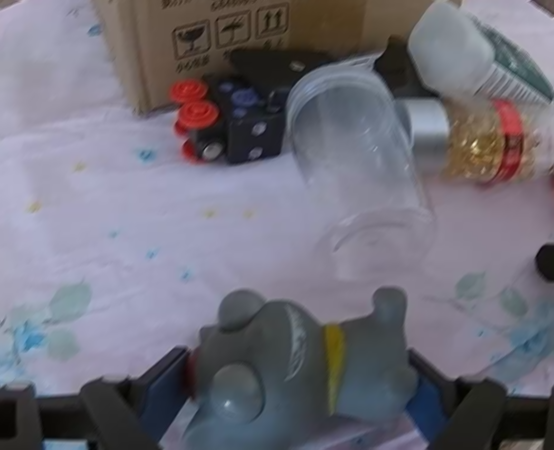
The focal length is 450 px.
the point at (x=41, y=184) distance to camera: 21.0 centimeters
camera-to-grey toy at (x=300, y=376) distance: 11.2 centimeters
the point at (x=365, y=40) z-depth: 27.8 centimeters
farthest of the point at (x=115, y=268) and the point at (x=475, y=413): the point at (x=115, y=268)
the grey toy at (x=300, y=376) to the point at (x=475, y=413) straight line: 4.8 centimeters
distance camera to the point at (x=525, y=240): 20.0 centimeters
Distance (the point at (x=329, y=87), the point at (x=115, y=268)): 12.2 centimeters
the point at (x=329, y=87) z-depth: 19.0 centimeters
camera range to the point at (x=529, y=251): 19.6 centimeters
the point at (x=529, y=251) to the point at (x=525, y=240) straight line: 0.7 centimeters
